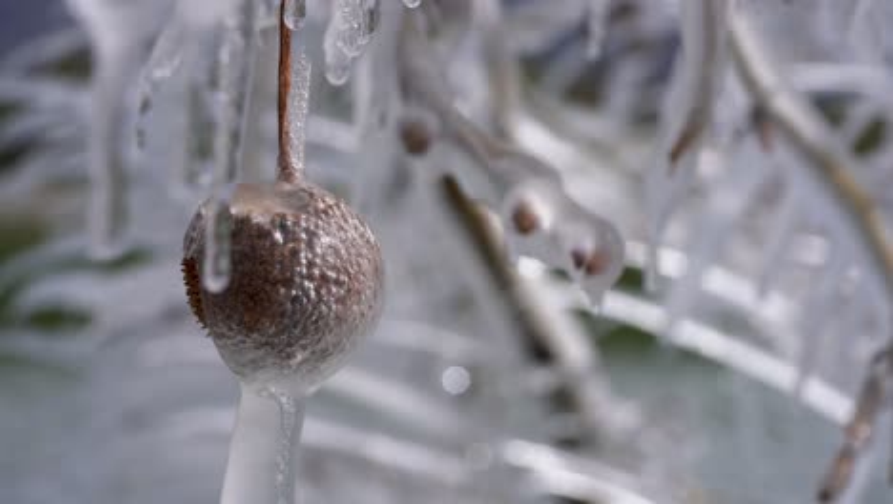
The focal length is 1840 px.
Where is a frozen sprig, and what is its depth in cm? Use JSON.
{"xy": [518, 186], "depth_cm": 27.7}
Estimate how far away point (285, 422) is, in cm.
21.4
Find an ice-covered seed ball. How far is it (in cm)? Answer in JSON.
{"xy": [289, 283], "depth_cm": 20.5}
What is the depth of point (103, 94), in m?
0.322
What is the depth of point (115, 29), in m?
0.329
